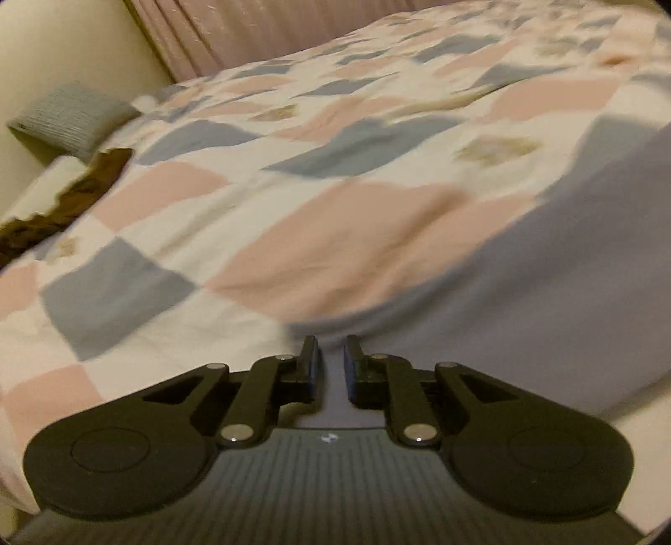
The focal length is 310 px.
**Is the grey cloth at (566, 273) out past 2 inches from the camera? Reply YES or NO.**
YES

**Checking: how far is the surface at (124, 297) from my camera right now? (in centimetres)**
The surface at (124, 297) sits about 21.1 centimetres away.

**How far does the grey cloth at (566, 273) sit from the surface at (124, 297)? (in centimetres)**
Somewhere around 29.5 centimetres.

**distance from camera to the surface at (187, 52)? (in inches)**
Estimated at 55.9 inches.

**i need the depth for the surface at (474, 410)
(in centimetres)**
Around 6.4 centimetres.

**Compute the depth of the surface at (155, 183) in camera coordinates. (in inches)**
Estimated at 13.0 inches.

